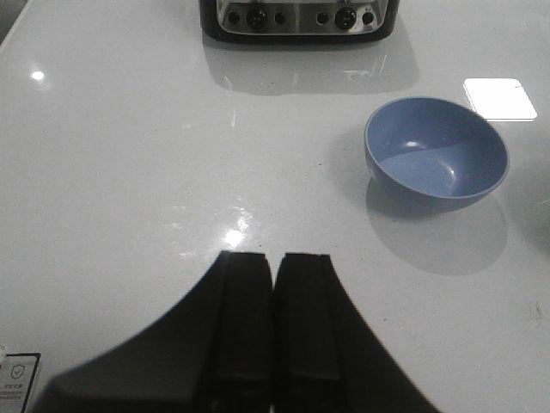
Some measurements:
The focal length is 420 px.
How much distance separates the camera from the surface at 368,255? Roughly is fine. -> I'd estimate 39 centimetres.
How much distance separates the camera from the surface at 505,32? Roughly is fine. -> I'd estimate 63 centimetres.
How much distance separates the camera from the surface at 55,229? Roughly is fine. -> I'd estimate 40 centimetres.
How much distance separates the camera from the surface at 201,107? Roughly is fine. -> I'd estimate 51 centimetres.
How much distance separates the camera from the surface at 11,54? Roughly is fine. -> I'd estimate 57 centimetres.
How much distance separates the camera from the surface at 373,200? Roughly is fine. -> I'd estimate 43 centimetres.
